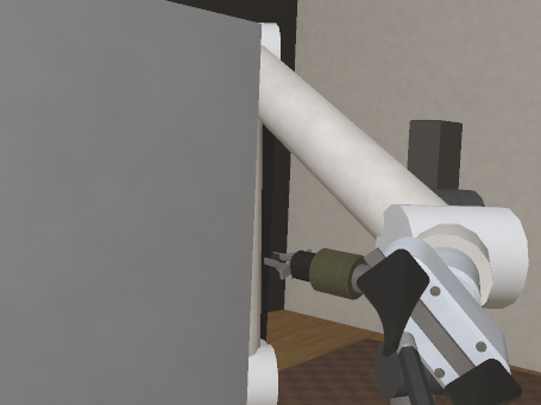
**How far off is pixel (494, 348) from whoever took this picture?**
Around 0.359 metres.

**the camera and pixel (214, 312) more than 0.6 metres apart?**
Nope.

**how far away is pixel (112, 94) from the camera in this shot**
Around 0.350 metres.

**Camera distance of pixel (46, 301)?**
Around 0.327 metres.

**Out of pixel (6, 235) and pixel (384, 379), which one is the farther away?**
Pixel (384, 379).

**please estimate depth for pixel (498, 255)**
Around 0.509 metres.

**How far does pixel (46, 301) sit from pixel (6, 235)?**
Around 0.040 metres.

